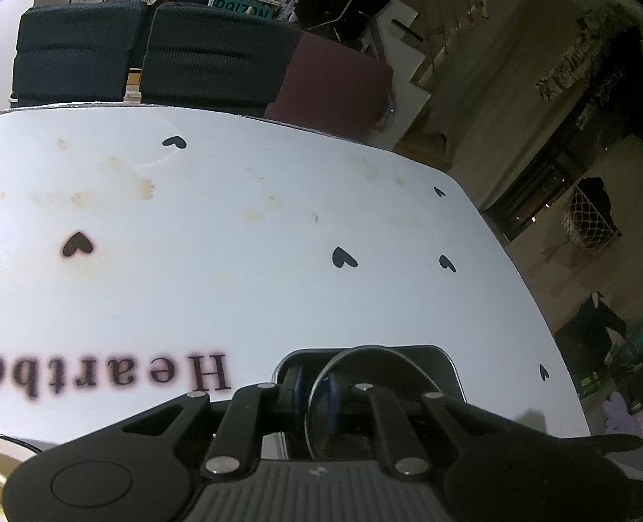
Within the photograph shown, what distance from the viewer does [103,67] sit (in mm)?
526

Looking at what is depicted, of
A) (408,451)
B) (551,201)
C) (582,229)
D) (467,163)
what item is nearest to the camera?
(408,451)

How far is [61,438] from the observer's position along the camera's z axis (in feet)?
0.38

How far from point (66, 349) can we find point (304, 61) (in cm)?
170.3

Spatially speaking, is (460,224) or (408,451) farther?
(460,224)

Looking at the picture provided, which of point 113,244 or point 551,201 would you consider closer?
point 113,244

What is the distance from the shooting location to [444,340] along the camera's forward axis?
0.989 feet

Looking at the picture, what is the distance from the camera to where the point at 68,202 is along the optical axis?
0.705 feet

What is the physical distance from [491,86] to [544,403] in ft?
9.57

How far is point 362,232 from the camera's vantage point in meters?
0.35

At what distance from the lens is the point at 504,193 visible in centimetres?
238.8

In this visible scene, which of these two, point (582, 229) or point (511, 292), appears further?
point (582, 229)

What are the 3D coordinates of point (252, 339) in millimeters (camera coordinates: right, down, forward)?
(-48, 54, 216)

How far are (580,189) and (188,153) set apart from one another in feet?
5.96

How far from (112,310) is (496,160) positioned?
287.7 cm

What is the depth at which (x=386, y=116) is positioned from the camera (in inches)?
85.46

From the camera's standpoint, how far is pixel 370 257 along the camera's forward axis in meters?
0.33

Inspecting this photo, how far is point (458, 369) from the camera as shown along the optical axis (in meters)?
0.28

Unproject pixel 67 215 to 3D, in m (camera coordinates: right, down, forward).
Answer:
(-0.212, -0.045, 0.206)

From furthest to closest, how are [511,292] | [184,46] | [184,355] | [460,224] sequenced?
[184,46]
[460,224]
[511,292]
[184,355]

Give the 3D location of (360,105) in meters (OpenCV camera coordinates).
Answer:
(0.239, -0.975, 1.834)

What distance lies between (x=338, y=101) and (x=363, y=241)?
1661mm

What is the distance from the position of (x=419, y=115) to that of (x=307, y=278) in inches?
104.63
